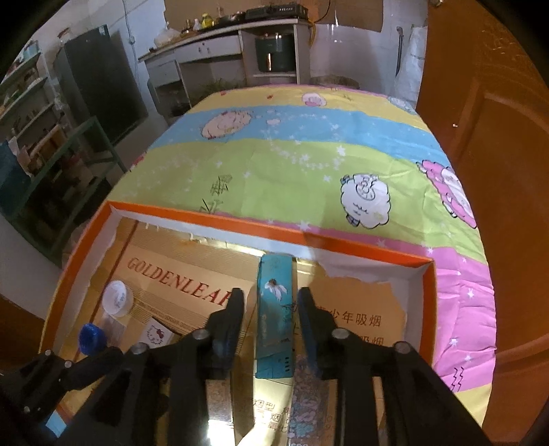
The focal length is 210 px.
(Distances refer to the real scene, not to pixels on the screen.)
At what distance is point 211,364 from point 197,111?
466 millimetres

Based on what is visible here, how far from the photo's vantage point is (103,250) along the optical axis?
17.7 cm

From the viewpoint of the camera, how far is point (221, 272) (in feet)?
0.504

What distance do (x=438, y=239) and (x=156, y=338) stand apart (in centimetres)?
24.3

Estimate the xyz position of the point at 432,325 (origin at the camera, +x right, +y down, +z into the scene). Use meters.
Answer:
(0.093, 0.050, 0.089)

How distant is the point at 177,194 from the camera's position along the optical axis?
0.706ft

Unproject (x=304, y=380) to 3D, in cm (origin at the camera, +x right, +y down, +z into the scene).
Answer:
(1.7, 7.5, 9.3)

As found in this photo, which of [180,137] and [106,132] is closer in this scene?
[180,137]

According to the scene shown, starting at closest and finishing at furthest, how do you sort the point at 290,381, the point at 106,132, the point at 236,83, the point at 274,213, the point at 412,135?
the point at 290,381 < the point at 274,213 < the point at 412,135 < the point at 236,83 < the point at 106,132

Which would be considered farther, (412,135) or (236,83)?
(236,83)

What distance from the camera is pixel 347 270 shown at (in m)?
0.141

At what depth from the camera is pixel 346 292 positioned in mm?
135

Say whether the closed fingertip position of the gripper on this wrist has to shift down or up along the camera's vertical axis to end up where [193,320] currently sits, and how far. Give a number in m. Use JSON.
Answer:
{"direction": "down", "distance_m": 0.021}

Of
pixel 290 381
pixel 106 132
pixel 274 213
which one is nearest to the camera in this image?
pixel 290 381

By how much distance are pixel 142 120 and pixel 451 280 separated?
2.925 metres

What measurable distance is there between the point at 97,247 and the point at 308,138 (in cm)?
28.4

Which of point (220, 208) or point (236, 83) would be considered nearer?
point (220, 208)

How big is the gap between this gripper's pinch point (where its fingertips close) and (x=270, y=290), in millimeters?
5

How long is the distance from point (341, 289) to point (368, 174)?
0.433ft

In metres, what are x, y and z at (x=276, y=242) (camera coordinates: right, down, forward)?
(0.003, 0.002, 0.142)

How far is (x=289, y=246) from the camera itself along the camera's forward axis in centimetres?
14.2

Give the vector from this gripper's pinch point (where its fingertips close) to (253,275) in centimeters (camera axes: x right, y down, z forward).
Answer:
(-1.5, -1.1, 2.0)

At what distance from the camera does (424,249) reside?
0.146m

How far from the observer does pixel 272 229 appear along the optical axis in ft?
0.440

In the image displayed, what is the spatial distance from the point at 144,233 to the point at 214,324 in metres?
0.150

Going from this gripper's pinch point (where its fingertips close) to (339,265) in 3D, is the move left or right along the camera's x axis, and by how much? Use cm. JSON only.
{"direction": "right", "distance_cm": 4.5}

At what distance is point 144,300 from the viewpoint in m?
0.146
